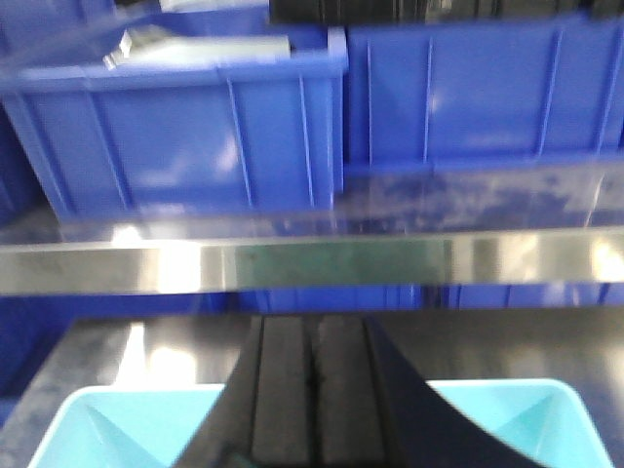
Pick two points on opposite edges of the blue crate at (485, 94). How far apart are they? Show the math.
Actual size ≈ 16.4 cm
Edge pixels: (483, 20), (488, 165)
Size in the image = √((488 − 483)² + (165 − 20)²) = 145 px
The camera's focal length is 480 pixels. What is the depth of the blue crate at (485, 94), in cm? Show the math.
Distance = focal length × actual size / size in the image = 480 × 16.4 / 145 = 54.3 cm
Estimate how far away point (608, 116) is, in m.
0.56
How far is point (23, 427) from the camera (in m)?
0.41
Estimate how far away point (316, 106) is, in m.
0.47
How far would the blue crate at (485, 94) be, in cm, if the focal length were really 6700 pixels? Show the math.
Distance = focal length × actual size / size in the image = 6700 × 16.4 / 145 = 757.8 cm
